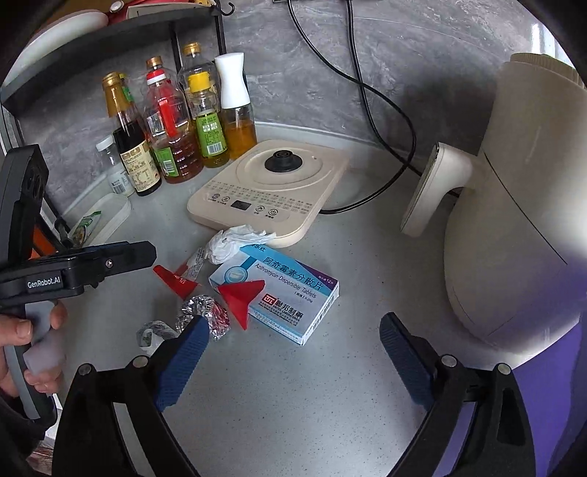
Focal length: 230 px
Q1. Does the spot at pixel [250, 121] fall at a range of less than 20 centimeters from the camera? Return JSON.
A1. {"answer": false}

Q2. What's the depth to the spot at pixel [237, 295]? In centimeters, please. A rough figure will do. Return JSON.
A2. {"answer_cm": 18}

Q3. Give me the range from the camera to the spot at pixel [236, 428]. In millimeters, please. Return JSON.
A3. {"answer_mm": 138}

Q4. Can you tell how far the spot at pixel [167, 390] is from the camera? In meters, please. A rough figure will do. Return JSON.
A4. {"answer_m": 0.06}

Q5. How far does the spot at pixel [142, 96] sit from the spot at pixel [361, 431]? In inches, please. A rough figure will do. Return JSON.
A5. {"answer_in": 25}

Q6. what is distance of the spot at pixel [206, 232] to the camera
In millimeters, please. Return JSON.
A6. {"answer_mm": 278}

